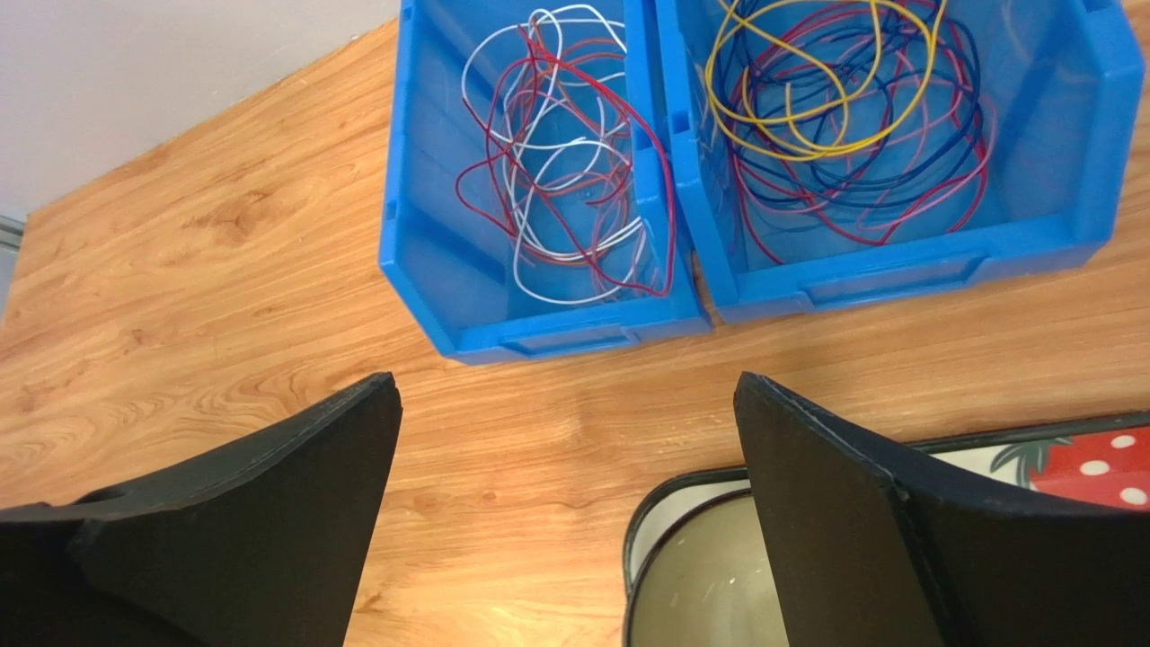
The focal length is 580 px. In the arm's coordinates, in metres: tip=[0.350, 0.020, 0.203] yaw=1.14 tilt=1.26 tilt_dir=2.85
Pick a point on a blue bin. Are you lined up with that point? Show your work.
Blue bin: at (1060, 57)
Spot straight below the gripper: (714, 462)
Error right in the picture ≈ 0.157 m
Error up in the picture ≈ 0.126 m
Picture right, in the arm's axes = (cos(yaw), sin(yaw)) = (cos(1.14), sin(1.14)) = (0.418, 0.909)
Picture up, in the arm's axes = (-sin(yaw), cos(yaw)) = (-0.909, 0.418)
Move = error right · picture right + error up · picture up = 0.157 · (0.418, 0.909) + 0.126 · (-0.909, 0.418) = (-0.049, 0.195) m
Target = tip + move = (0.350, 0.020) + (-0.049, 0.195) = (0.301, 0.215) m
Distance to move = √((-0.049)² + 0.195²) = 0.201 m
Lined up (within 0.02 m)? 0.201 ≥ 0.02, so no
